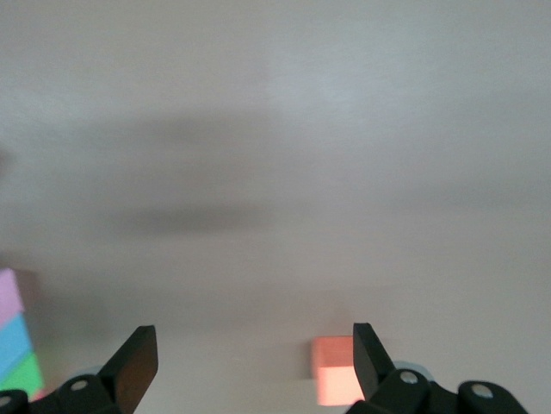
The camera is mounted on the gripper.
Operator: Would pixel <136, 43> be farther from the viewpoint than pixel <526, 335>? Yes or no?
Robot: no
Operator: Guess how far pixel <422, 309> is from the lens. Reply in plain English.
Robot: Pixel <422, 309> sits 45.7 centimeters from the camera.
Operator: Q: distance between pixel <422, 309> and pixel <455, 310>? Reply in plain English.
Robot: The distance of pixel <422, 309> from pixel <455, 310> is about 4.7 centimeters.
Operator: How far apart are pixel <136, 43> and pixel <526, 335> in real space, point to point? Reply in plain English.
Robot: The distance from pixel <136, 43> to pixel <526, 335> is 63.3 centimeters.
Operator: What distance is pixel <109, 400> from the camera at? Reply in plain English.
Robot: The camera sees pixel <109, 400> at a depth of 9.3 centimeters.
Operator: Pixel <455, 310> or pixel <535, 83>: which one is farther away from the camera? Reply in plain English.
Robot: When pixel <455, 310> and pixel <535, 83> are compared by camera distance, the farther is pixel <455, 310>.
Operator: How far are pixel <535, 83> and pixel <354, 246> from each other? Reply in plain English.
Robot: Measured point to point, pixel <535, 83> and pixel <354, 246> are 27.8 centimeters apart.
